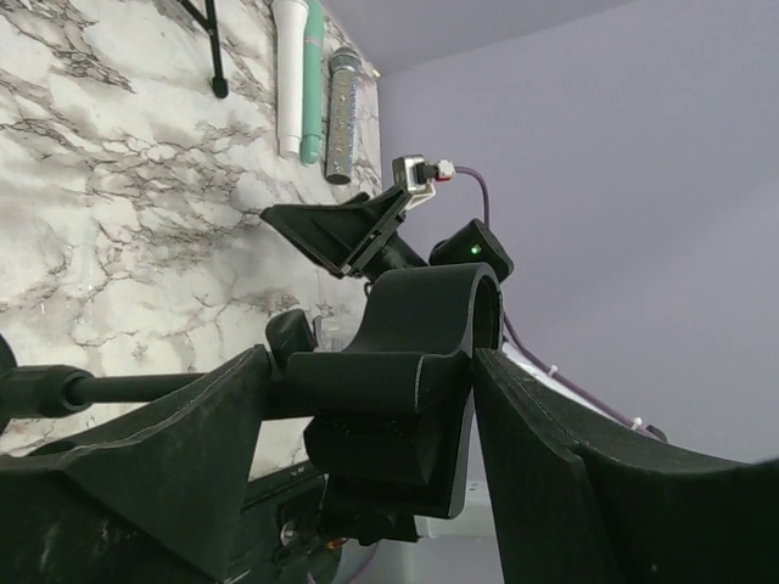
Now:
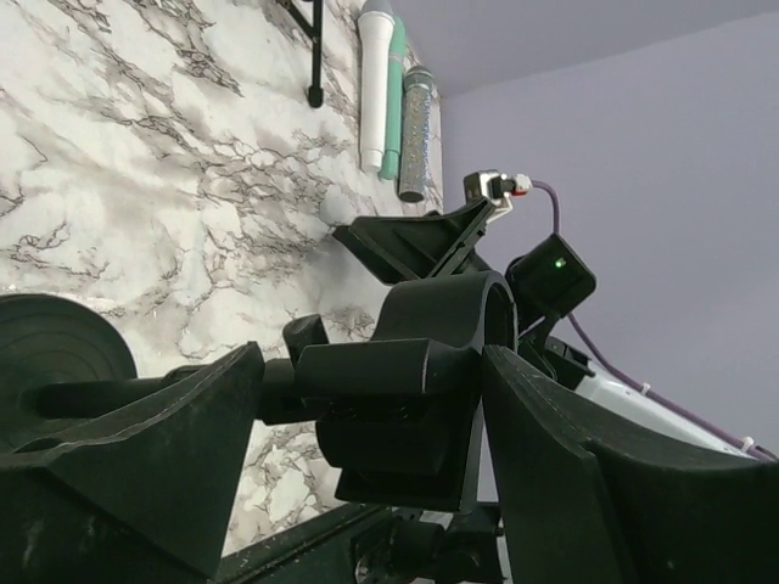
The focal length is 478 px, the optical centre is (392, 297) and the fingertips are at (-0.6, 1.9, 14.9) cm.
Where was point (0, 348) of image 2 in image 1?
out of view
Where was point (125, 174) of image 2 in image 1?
[1, 177]
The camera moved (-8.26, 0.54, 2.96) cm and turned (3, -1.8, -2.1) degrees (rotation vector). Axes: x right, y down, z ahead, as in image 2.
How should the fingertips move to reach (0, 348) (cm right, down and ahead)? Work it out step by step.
In image 1: out of view, so can't triangulate
Depth ≈ 22.5 cm
Right of the camera ≈ -18.7 cm
Down from the camera ≈ 2.4 cm
From the fingertips = (right, down, depth) - fingertips = (-18.7, 2.4, 22.5) - (-0.6, 1.9, 14.9) = (-18.1, 0.5, 7.6) cm
Is that point where the fingertips would close? no
